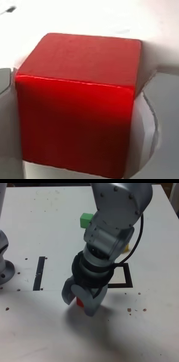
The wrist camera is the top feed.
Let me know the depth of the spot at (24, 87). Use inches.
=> ~4.3 in
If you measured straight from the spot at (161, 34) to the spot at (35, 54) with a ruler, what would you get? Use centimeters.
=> ~5.1 cm
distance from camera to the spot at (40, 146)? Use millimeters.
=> ~119 mm
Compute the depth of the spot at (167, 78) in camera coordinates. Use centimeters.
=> ~11.0 cm
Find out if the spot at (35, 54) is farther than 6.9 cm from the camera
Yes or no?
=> Yes
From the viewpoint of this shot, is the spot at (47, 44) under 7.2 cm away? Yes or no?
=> No
